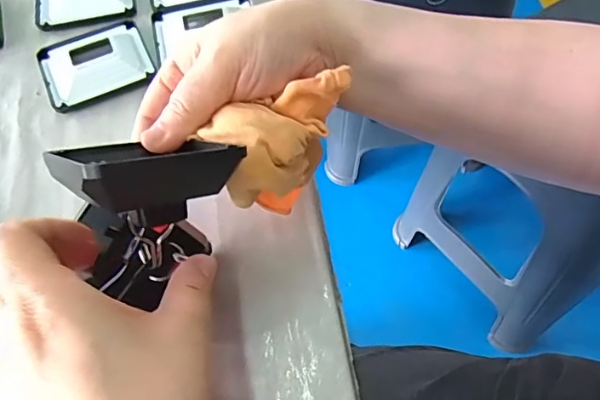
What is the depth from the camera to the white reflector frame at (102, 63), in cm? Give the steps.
Opposite edges: (43, 84), (147, 50)
Actual size parallel to the image plane ≈ 8.3 cm
Size in pixels = √((147 - 43)² + (84 - 50)²) = 109 px
Focal length ≈ 480 px
Distance from the camera = focal length × actual size / size in pixels = 480 × 8.3 / 109 = 36.6 cm
